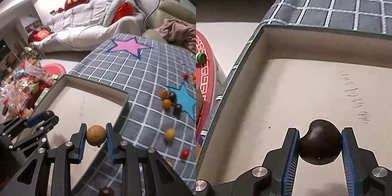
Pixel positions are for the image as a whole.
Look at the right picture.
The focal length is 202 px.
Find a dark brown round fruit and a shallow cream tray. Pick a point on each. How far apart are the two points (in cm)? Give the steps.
Dark brown round fruit: pixel (319, 146), depth ≈ 10.7 cm
Shallow cream tray: pixel (351, 42), depth ≈ 21.4 cm
Gap across the image ≈ 8.6 cm
Depth gap = 21.4 - 10.7 = 10.7 cm
Distance = sqrt(gap across the image^2 + depth gap^2) = sqrt(8.6^2 + 10.7^2) = 13.7 cm
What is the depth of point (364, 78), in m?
0.207
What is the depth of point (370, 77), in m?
0.208
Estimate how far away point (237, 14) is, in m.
1.178
